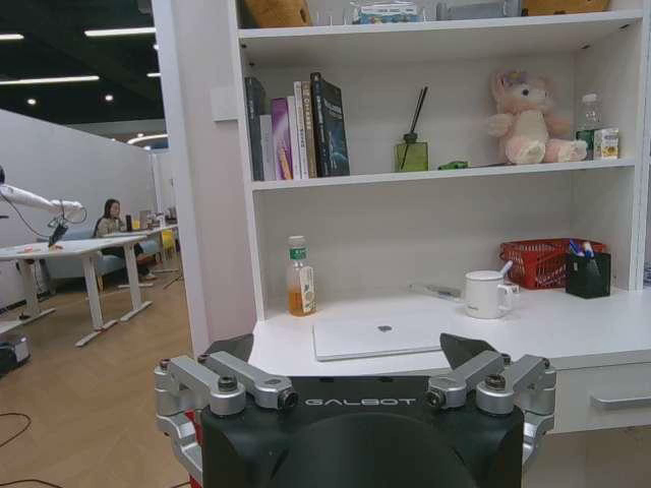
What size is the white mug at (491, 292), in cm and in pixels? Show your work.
Physical span ≈ 10.9 cm
Endpoints: (491, 270), (491, 318)
Apparent span = 318 − 270 = 48 px
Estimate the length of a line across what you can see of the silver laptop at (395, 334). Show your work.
Physical span ≈ 26.3 cm
Endpoints: (313, 340), (441, 332)
Apparent span = √((441 − 313)² + (340 − 332)²) = 128 px
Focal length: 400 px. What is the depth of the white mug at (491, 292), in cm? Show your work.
Distance from the camera = focal length × physical span ÷ apparent span = 400 × 10.9 ÷ 48 = 90.8 cm
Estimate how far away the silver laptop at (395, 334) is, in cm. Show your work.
Distance from the camera = focal length × physical span ÷ apparent span = 400 × 26.3 ÷ 128 = 82.2 cm
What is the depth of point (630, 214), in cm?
102.8
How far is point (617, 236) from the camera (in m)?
1.073
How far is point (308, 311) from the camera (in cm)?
102.6
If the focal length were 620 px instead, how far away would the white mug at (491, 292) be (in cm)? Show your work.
Distance from the camera = focal length × physical span ÷ apparent span = 620 × 10.9 ÷ 48 = 140.8 cm
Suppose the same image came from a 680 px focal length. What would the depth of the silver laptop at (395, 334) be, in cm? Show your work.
Distance from the camera = focal length × physical span ÷ apparent span = 680 × 26.3 ÷ 128 = 139.7 cm
